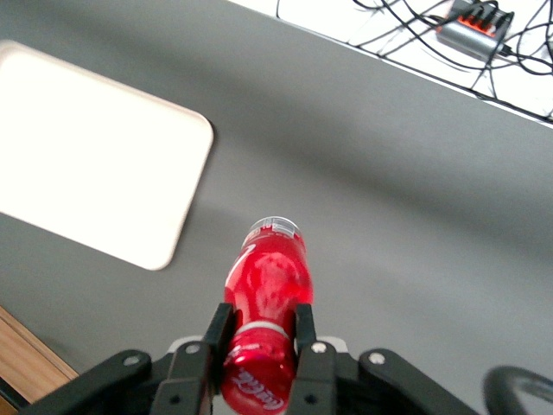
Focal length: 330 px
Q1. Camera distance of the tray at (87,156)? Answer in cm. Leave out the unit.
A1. 53.8

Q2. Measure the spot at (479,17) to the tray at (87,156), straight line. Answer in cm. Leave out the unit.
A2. 64.8

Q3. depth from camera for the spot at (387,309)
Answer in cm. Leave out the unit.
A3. 54.6

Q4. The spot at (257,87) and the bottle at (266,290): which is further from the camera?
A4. spot at (257,87)

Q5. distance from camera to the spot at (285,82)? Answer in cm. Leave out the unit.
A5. 52.2

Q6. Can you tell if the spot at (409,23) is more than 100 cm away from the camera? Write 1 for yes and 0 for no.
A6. 0

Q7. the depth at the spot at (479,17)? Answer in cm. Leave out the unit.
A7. 49.9

